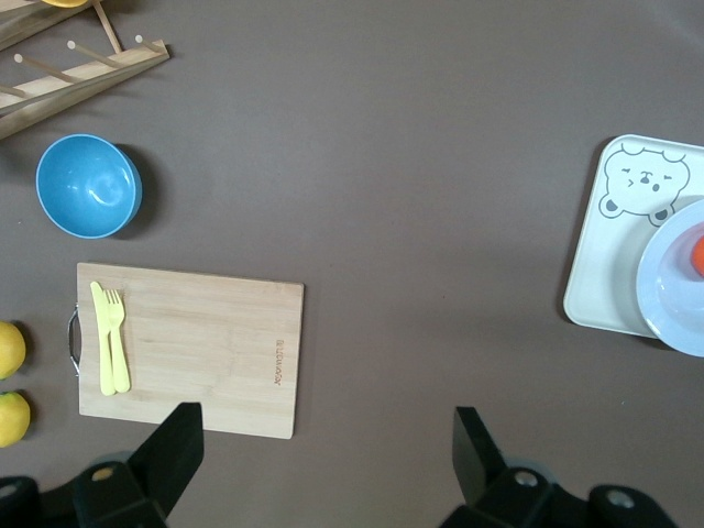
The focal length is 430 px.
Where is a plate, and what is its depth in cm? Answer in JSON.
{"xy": [672, 298], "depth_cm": 59.6}
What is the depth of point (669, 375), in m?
0.617
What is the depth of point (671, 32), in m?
0.551
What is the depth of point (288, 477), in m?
0.663
